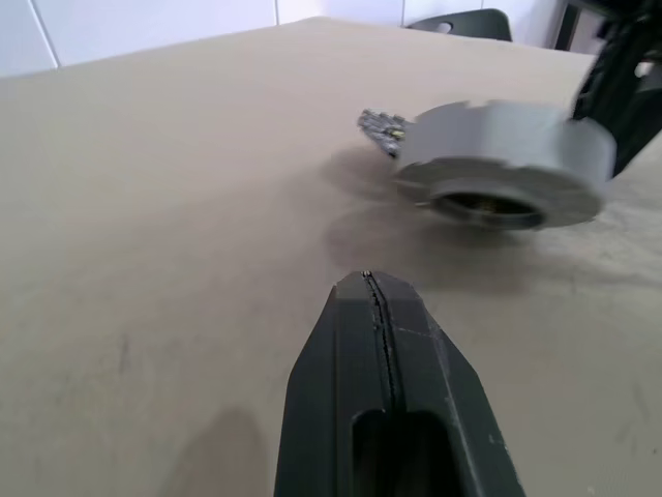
A straight line from the housing at (495, 155) to pixel (430, 166) would be 0.023 meters long.
Between the housing at (495, 155) and pixel (378, 388), the one lying at greater depth is the housing at (495, 155).
The estimated depth of pixel (545, 199) from the camera is 0.152 meters.
Between pixel (175, 428) and pixel (228, 255), the one that comes first in depth is pixel (175, 428).
